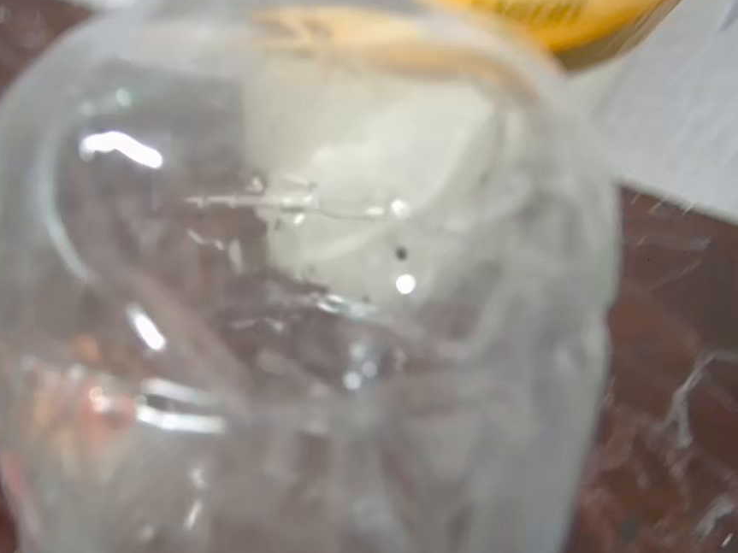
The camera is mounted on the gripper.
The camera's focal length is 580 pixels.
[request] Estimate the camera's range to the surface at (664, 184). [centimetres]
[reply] 58.1 centimetres.
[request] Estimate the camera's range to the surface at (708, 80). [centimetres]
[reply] 52.4 centimetres.
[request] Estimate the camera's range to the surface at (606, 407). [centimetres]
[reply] 43.5 centimetres.
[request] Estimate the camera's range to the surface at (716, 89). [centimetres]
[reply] 52.7 centimetres.
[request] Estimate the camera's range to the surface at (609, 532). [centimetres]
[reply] 38.5 centimetres.
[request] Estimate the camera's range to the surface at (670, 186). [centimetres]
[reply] 58.1 centimetres.
